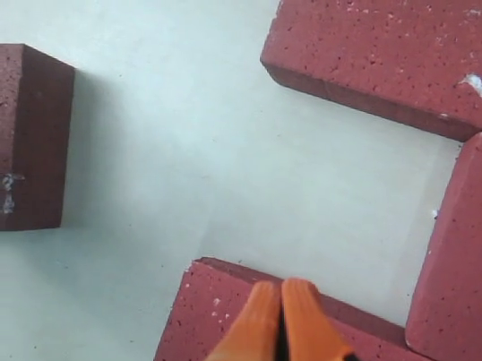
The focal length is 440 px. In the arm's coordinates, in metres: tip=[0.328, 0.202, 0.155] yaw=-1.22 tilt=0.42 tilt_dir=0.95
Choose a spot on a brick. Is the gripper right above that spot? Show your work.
Brick: pixel (37, 82)
Going straight down, the gripper lands at: (342, 243)
Error right in the image ≈ -0.198 m
Error up in the image ≈ 0.100 m
Image right, in the arm's axes = (cos(yaw), sin(yaw)) = (cos(-1.22), sin(-1.22)) = (0.344, -0.939)
Image up, in the arm's axes = (-sin(yaw), cos(yaw)) = (0.939, 0.344)
Move = error right × image right + error up × image up = -0.198 × (0.344, -0.939) + 0.100 × (0.939, 0.344) = (0.026, 0.220) m
Goal = tip + move = (0.328, 0.202) + (0.026, 0.220) = (0.354, 0.422) m
Length of the move = √(0.026² + 0.220²) = 0.222 m
Lined up (within 0.02 m)? 0.222 ≥ 0.02, so no
